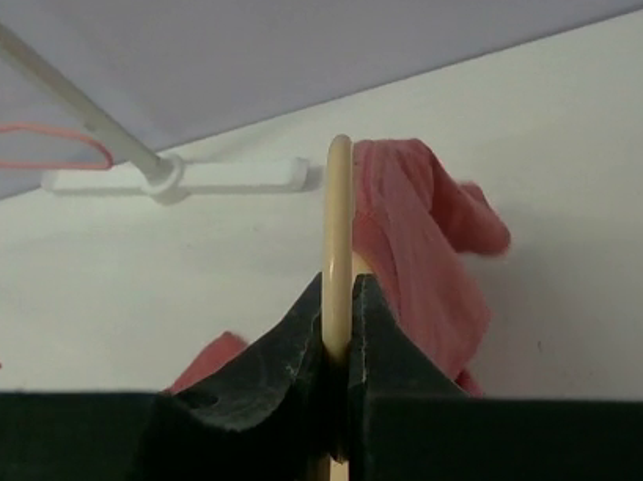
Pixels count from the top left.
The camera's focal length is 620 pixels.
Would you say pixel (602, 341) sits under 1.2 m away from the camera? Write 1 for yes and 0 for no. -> 1
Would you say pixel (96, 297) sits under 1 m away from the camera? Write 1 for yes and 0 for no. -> 1
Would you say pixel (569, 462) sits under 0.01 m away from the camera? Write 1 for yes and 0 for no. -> 0
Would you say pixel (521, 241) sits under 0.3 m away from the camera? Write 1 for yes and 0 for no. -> 0
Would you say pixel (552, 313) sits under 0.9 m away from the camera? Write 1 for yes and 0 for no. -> 1
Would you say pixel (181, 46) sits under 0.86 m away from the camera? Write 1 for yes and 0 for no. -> 1
